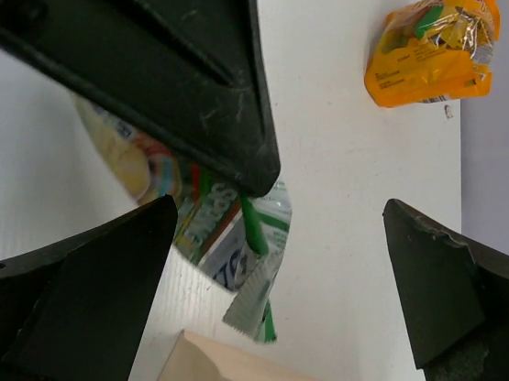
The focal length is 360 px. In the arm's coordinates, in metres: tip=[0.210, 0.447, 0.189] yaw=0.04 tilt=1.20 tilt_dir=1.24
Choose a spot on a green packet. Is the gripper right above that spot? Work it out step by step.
Green packet: at (234, 239)
Where the gripper would land: (135, 213)
Error right in the picture ≈ -0.022 m, ignoring height (the point only appears right of the landing spot because of the viewpoint)
Error up in the picture ≈ -0.013 m
Picture right, in the arm's axes = (cos(yaw), sin(yaw)) = (cos(0.04), sin(0.04)) = (0.999, 0.040)
Picture up, in the arm's axes = (-sin(yaw), cos(yaw)) = (-0.040, 0.999)
Move = error right × picture right + error up × picture up = -0.022 × (0.999, 0.040) + (-0.013) × (-0.040, 0.999) = (-0.021, -0.014) m
Target = tip + move = (0.210, 0.447) + (-0.021, -0.014) = (0.189, 0.433) m
Length of the move = √((-0.021)² + (-0.014)²) = 0.025 m
Lined up (within 0.02 m)? 0.025 ≥ 0.02, so no
